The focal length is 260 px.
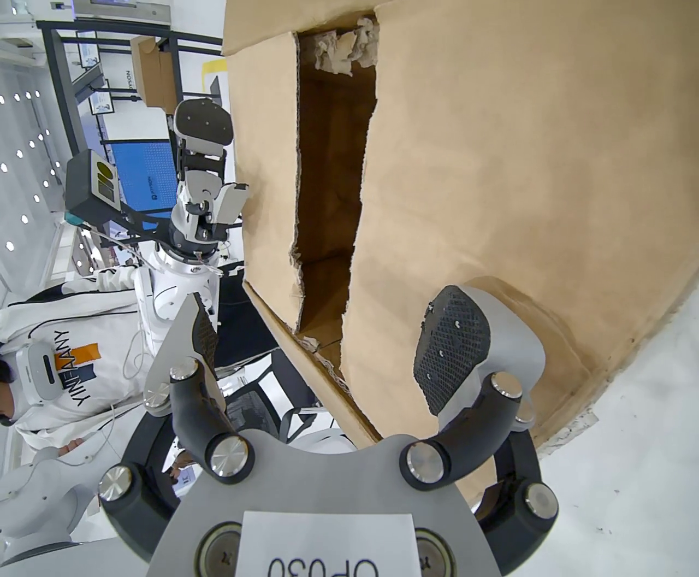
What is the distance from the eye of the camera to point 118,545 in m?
0.326

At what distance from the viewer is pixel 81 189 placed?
0.215 meters

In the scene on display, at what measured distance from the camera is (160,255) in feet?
1.026

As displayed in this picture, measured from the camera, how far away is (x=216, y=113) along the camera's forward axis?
10.47 inches

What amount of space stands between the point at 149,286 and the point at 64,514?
1.459ft

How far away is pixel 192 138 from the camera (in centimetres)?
25.9

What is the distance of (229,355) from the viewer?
934 mm

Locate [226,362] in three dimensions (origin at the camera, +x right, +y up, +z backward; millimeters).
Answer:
(-381, -293, -924)

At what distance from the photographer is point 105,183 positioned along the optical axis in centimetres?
24.1

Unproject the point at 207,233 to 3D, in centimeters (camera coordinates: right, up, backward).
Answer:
(-14.0, 5.1, -28.9)

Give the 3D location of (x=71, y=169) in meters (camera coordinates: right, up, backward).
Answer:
(-0.236, 0.100, -0.223)

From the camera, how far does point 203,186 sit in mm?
275

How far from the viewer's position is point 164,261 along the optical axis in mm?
315
